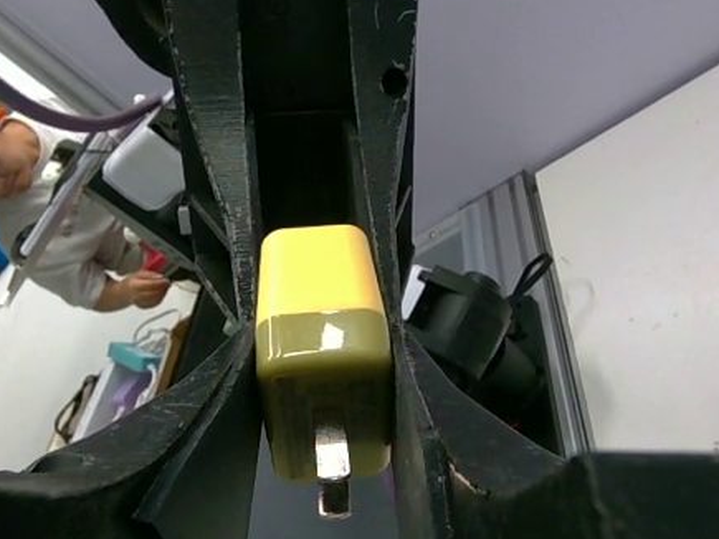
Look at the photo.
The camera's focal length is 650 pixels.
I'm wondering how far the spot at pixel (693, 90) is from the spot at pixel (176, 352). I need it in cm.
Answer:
108.7 cm or so.
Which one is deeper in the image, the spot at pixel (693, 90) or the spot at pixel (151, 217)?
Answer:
It's the spot at pixel (693, 90).
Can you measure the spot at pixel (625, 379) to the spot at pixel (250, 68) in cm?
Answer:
Somewhere around 44.1 cm.
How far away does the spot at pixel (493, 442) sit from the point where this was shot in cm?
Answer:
About 8.2 cm.
